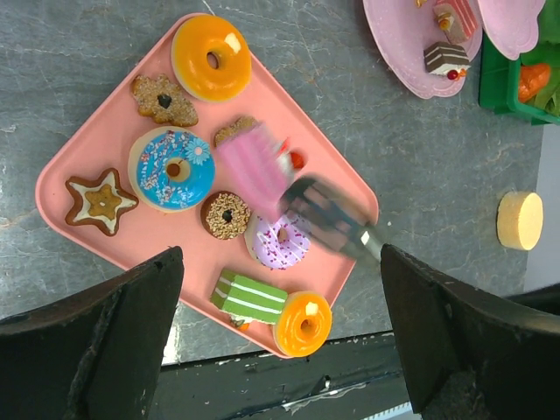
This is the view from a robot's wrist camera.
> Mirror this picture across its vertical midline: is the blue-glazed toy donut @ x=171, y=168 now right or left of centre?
right
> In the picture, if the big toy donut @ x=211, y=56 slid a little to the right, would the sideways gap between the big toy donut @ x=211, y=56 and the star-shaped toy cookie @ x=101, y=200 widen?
yes
